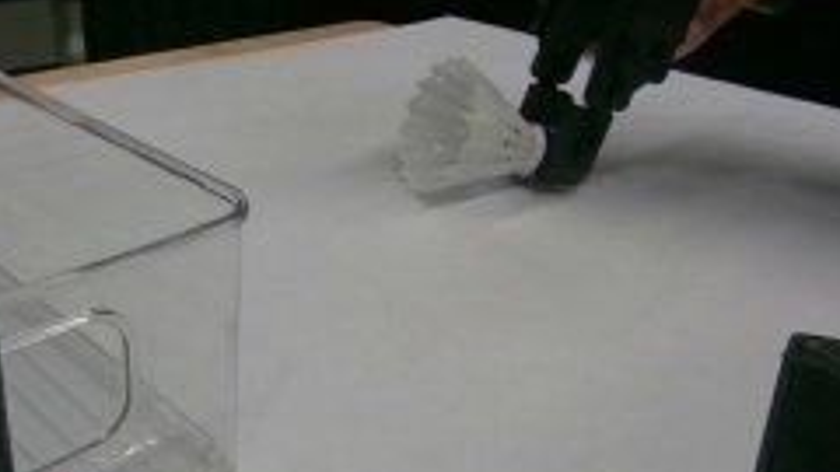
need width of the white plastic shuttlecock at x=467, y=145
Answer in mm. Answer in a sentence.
The width of the white plastic shuttlecock at x=467, y=145 is 66 millimetres.
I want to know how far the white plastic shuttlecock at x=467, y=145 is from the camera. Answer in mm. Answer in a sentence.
Looking through the camera, the white plastic shuttlecock at x=467, y=145 is about 355 millimetres away.
